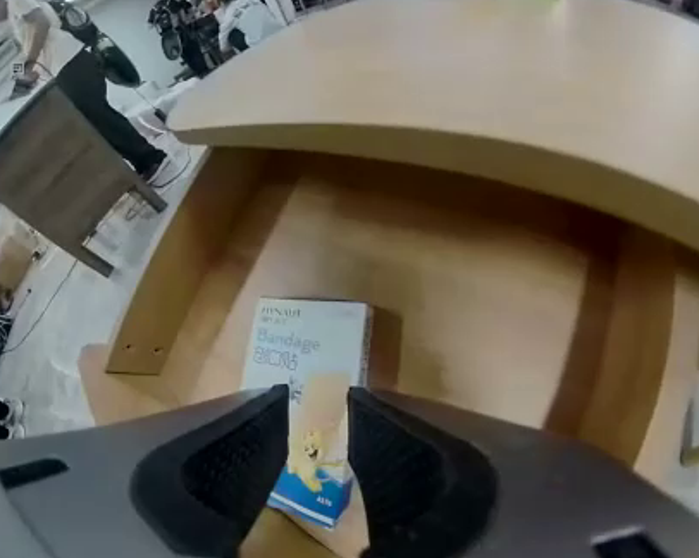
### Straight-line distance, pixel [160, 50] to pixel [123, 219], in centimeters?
about 588.9 cm

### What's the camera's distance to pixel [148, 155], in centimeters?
about 128.9 cm

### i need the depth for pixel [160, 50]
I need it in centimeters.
about 360.6 cm

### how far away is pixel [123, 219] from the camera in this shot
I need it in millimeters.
about 1213 mm

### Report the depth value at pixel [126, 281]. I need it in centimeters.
about 89.7 cm

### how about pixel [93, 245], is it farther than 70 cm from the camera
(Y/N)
Y

